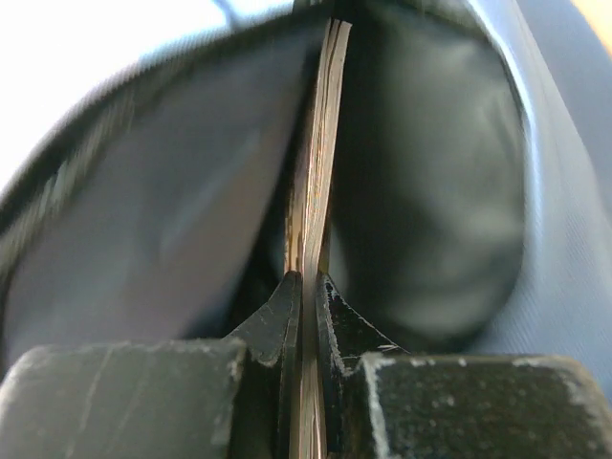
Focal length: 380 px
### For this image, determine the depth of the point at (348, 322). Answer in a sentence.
The camera sees the point at (348, 322) at a depth of 4 inches.

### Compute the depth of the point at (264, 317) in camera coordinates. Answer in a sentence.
The camera sees the point at (264, 317) at a depth of 4 inches.

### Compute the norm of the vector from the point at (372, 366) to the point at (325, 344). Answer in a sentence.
The estimated distance from the point at (325, 344) to the point at (372, 366) is 2 inches.

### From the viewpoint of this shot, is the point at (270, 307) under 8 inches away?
yep

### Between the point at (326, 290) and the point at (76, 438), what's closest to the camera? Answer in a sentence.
Of the point at (326, 290) and the point at (76, 438), the lower depth value goes to the point at (76, 438).

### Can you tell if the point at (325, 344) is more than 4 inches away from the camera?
nope

